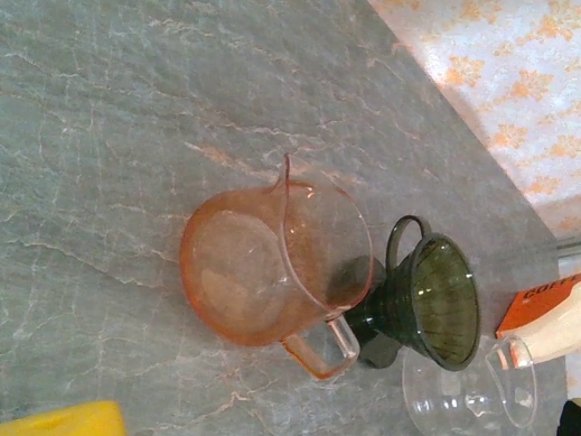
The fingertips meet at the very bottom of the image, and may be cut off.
Operator: Along the approach axis only, how far from the fingertips to the orange pitcher? Reply in plain English.
Robot: I'd say 22.2 cm.
Operator: The orange pitcher sits on which side of the fingers, left or right? Reply in plain English.
Robot: The orange pitcher? left.
